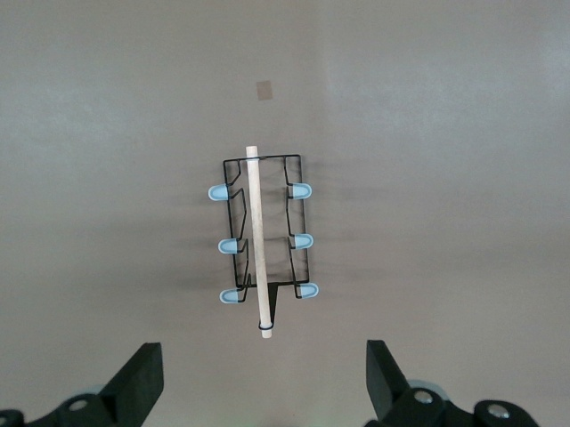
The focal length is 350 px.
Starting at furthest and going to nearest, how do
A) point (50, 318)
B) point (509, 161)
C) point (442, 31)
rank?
1. point (50, 318)
2. point (509, 161)
3. point (442, 31)

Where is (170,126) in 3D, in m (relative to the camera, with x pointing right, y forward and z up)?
(-0.197, 0.577, 0.152)

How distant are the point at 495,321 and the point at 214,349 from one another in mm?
527

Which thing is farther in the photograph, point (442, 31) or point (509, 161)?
point (509, 161)

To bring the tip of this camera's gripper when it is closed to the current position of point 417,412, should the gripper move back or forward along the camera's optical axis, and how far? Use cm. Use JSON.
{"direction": "back", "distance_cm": 6.7}

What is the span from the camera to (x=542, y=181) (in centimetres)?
59.1

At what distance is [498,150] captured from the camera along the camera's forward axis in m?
0.582

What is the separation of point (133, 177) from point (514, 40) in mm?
669

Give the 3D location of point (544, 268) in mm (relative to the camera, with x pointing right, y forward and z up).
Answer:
(464, 617, -92)

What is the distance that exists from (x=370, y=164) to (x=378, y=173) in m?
0.020

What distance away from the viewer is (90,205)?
0.600m

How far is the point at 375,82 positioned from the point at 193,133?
0.313 metres

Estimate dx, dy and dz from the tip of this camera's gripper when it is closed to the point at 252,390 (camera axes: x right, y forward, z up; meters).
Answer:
(-0.058, 0.498, -0.273)

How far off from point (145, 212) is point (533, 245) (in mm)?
690

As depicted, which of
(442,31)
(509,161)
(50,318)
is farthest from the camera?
(50,318)

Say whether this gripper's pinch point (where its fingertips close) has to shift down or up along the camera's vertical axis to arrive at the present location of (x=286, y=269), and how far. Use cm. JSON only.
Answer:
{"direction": "down", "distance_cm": 3.1}

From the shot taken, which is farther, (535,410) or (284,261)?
(535,410)

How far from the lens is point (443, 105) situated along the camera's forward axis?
0.570 metres

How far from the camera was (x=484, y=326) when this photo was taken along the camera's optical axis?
0.637 meters

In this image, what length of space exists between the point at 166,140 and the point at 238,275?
0.265 m

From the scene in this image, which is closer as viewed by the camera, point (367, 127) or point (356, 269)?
point (367, 127)

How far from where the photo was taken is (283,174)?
1.938 ft

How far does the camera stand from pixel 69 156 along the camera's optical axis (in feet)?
1.921

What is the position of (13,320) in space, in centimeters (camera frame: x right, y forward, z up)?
(-51.0, 63.8, -19.3)

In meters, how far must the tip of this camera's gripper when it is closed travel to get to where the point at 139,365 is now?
0.058

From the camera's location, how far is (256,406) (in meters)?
0.668

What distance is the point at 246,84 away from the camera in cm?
56.5
